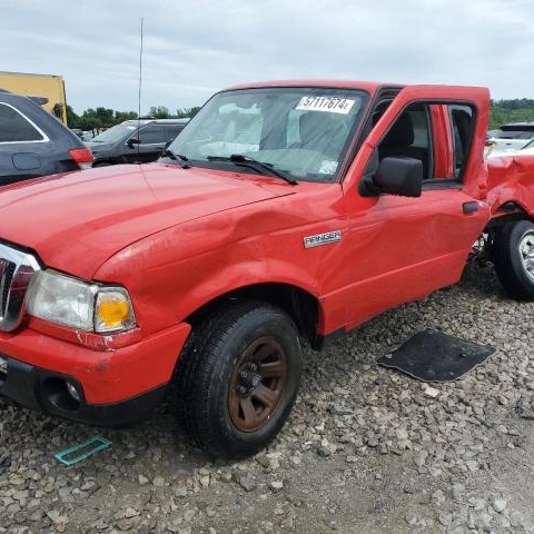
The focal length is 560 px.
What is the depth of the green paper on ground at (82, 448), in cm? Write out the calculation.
Edge pixels: (57, 462), (108, 440)
True span: about 27.9 cm
Span in the image = sqrt((108 - 57)^2 + (462 - 440)^2) = 56 px
Depth = focal length * true span / span in the image = 560 * 27.9 / 56 = 279.0 cm
